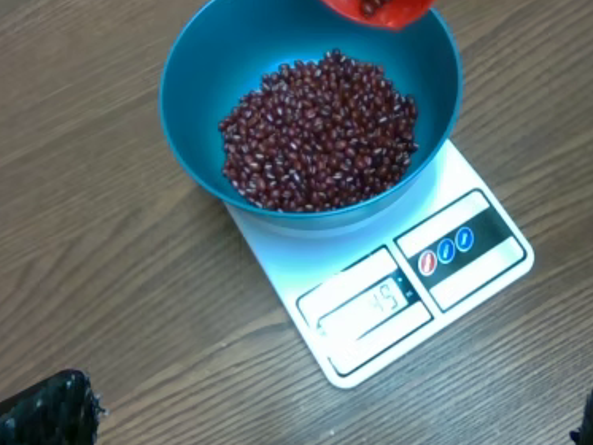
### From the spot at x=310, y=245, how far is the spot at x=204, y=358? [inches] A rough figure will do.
About 4 inches.

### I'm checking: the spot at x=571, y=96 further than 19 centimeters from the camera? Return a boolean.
true

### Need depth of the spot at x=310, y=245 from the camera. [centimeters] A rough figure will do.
Close to 33 centimeters.

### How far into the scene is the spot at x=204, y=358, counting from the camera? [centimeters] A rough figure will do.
Somewhere near 34 centimeters.

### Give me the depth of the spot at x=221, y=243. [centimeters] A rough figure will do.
About 37 centimeters.

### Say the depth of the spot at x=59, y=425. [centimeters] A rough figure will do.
It's roughly 9 centimeters from the lens.

